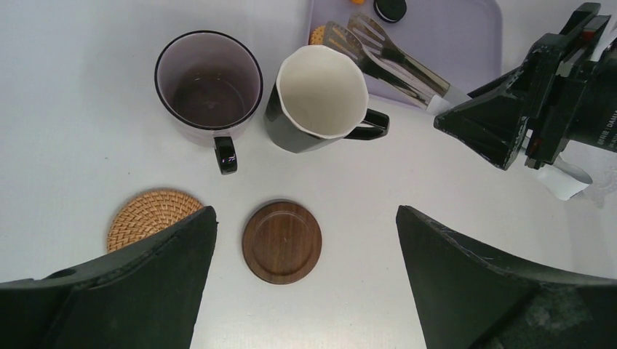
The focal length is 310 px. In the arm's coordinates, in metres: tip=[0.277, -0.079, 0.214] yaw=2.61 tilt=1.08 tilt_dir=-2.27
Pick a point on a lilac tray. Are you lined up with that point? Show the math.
Lilac tray: at (446, 32)
Spot straight below the gripper: (253, 222)
Gap right in the image ≈ 0.276 m
Gap up in the image ≈ 0.279 m
Image right, in the arm's axes = (cos(yaw), sin(yaw)) = (cos(2.61), sin(2.61)) = (-0.862, 0.507)
Image up, in the arm's axes = (-sin(yaw), cos(yaw)) = (-0.507, -0.862)
Move = gap right × image right + gap up × image up = 0.276 × (-0.862, 0.507) + 0.279 × (-0.507, -0.862) = (-0.379, -0.101) m
New position = tip + move = (0.277, -0.079) + (-0.379, -0.101) = (-0.102, -0.180) m
Length of the move = √((-0.379)² + (-0.101)²) = 0.392 m
Lined up (within 0.02 m)? 0.392 ≥ 0.02, so no
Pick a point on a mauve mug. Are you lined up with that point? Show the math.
Mauve mug: at (209, 80)
Spot straight below the gripper: (253, 222)
Gap right in the image ≈ -0.054 m
Gap up in the image ≈ 0.153 m
Image right, in the arm's axes = (cos(yaw), sin(yaw)) = (cos(2.61), sin(2.61)) = (-0.862, 0.507)
Image up, in the arm's axes = (-sin(yaw), cos(yaw)) = (-0.507, -0.862)
Move = gap right × image right + gap up × image up = -0.054 × (-0.862, 0.507) + 0.153 × (-0.507, -0.862) = (-0.031, -0.159) m
New position = tip + move = (0.277, -0.079) + (-0.031, -0.159) = (0.246, -0.238) m
Length of the move = √((-0.031)² + (-0.159)²) = 0.162 m
Lined up (within 0.02 m)? 0.162 ≥ 0.02, so no
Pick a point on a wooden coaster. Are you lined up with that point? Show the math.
Wooden coaster: at (281, 239)
Spot straight below the gripper: (253, 222)
Gap right in the image ≈ 0.032 m
Gap up in the image ≈ -0.018 m
Image right, in the arm's axes = (cos(yaw), sin(yaw)) = (cos(2.61), sin(2.61)) = (-0.862, 0.507)
Image up, in the arm's axes = (-sin(yaw), cos(yaw)) = (-0.507, -0.862)
Move = gap right × image right + gap up × image up = 0.032 × (-0.862, 0.507) + (-0.018) × (-0.507, -0.862) = (-0.018, 0.032) m
New position = tip + move = (0.277, -0.079) + (-0.018, 0.032) = (0.259, -0.047) m
Length of the move = √((-0.018)² + 0.032²) = 0.037 m
Lined up (within 0.02 m)? 0.037 ≥ 0.02, so no
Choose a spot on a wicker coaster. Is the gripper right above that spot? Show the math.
Wicker coaster: at (159, 207)
Spot straight below the gripper: (253, 222)
Gap right in the image ≈ -0.094 m
Gap up in the image ≈ 0.014 m
Image right, in the arm's axes = (cos(yaw), sin(yaw)) = (cos(2.61), sin(2.61)) = (-0.862, 0.507)
Image up, in the arm's axes = (-sin(yaw), cos(yaw)) = (-0.507, -0.862)
Move = gap right × image right + gap up × image up = -0.094 × (-0.862, 0.507) + 0.014 × (-0.507, -0.862) = (0.074, -0.060) m
New position = tip + move = (0.277, -0.079) + (0.074, -0.060) = (0.351, -0.139) m
Length of the move = √(0.074² + (-0.060)²) = 0.095 m
Lined up (within 0.02 m)? 0.095 ≥ 0.02, so no
